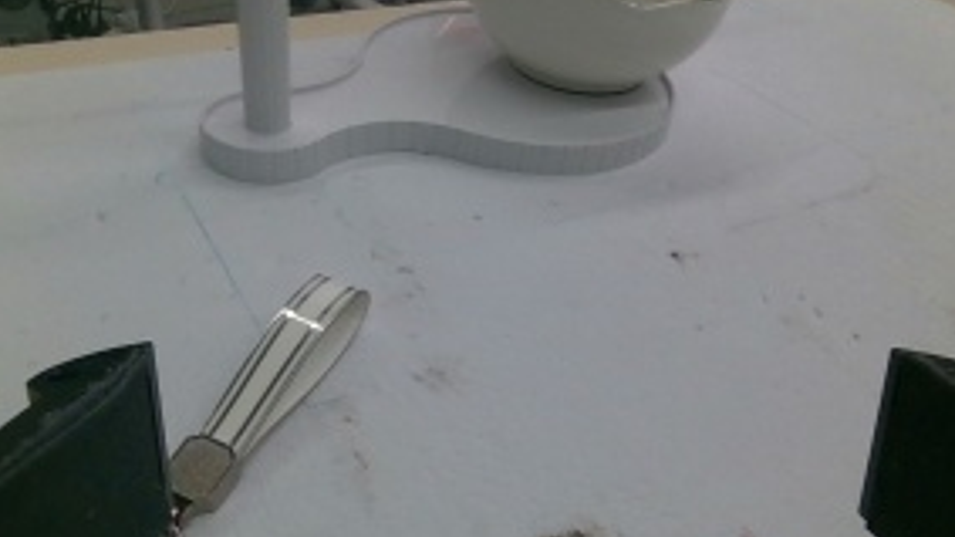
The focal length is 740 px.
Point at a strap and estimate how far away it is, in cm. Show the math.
Location: (281, 363)
Edges: (177, 510), (347, 283)
Span in the image = √((347 − 177)² + (510 − 283)²) = 284 px
Real span ≈ 8.6 cm
Distance from the camera = focal length × real span ÷ span in the image = 740 × 8.6 ÷ 284 = 22.4 cm
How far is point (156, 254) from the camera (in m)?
0.27
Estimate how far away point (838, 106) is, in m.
0.44
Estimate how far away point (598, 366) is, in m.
0.25
